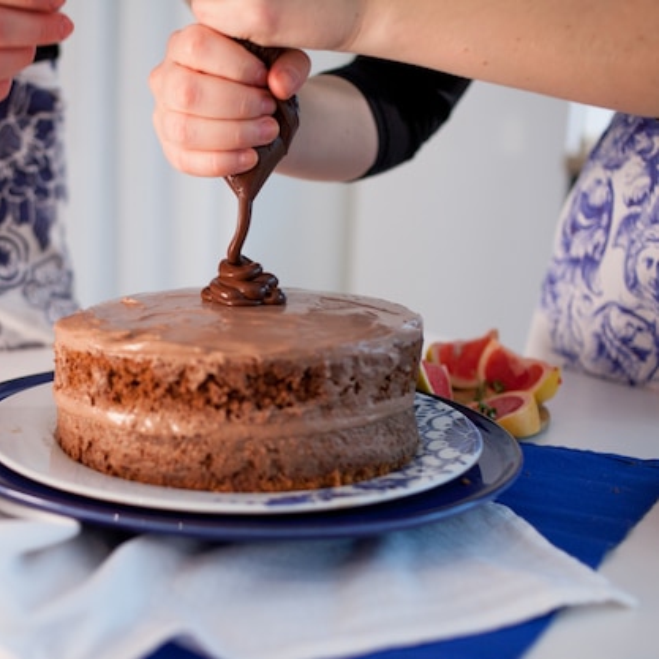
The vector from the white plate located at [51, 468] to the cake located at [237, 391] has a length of 10 centimetres.
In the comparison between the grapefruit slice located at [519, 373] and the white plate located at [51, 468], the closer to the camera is the white plate.
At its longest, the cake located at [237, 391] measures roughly 18 centimetres.
